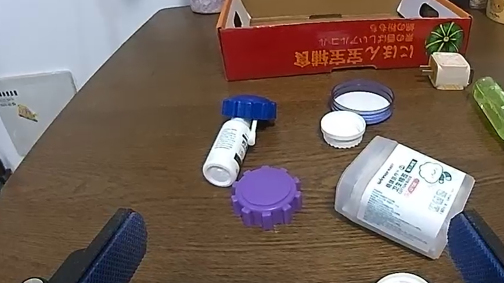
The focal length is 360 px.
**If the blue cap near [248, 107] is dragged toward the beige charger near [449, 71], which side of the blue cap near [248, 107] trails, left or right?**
left

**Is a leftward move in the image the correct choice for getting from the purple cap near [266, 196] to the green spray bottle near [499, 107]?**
no

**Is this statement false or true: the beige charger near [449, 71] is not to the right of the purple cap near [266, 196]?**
false

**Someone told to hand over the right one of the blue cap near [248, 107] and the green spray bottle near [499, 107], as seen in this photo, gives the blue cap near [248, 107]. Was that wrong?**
yes

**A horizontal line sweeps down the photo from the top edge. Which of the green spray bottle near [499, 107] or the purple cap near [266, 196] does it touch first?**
the green spray bottle

